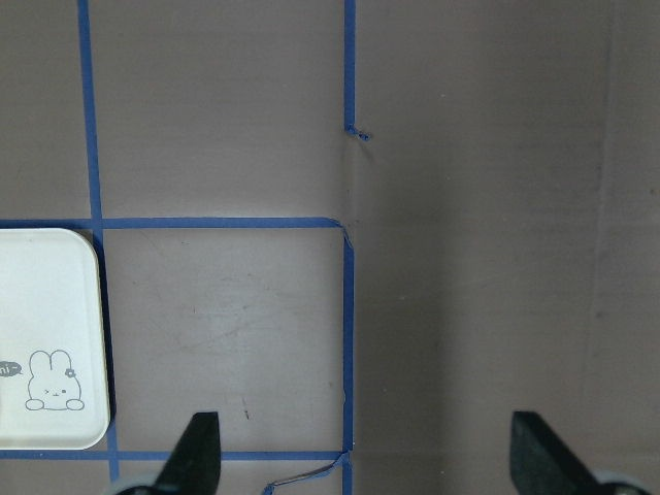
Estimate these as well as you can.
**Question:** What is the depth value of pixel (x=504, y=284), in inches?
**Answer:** 18.2

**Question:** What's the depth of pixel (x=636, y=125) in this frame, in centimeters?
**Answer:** 44.1

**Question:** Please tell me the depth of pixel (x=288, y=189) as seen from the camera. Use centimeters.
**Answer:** 44.9

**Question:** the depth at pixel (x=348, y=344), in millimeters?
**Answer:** 471

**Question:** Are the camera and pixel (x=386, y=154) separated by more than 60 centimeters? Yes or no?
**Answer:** No

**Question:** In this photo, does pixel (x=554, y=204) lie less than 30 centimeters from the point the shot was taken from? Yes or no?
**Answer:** No

